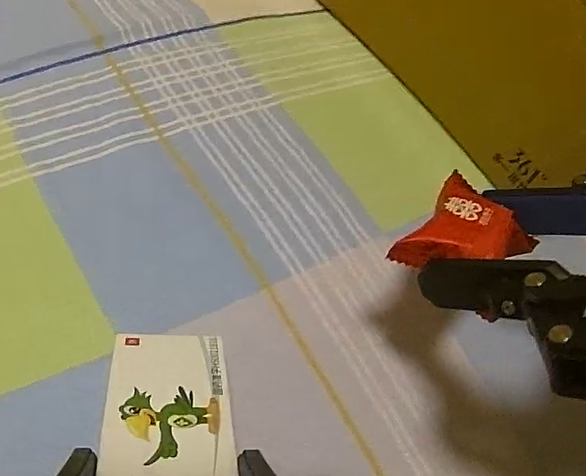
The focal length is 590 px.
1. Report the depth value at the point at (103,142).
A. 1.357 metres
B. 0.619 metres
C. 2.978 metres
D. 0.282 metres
D
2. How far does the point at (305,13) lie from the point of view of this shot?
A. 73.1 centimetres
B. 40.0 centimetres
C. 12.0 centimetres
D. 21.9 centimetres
B
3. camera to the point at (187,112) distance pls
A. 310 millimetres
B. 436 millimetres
A
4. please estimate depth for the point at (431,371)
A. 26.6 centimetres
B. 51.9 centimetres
A
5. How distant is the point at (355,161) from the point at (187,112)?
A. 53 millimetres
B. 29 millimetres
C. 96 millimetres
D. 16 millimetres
C
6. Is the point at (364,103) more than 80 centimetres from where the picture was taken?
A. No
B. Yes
A
